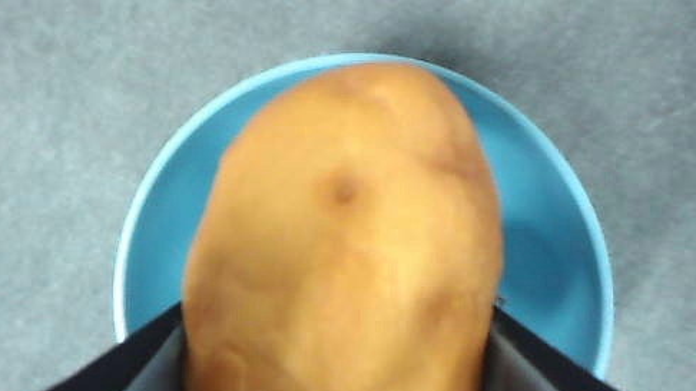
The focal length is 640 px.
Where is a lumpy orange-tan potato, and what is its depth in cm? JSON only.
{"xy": [344, 297], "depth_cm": 9.1}
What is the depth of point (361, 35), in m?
0.211
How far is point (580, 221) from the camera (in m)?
0.157
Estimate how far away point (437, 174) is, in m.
0.103
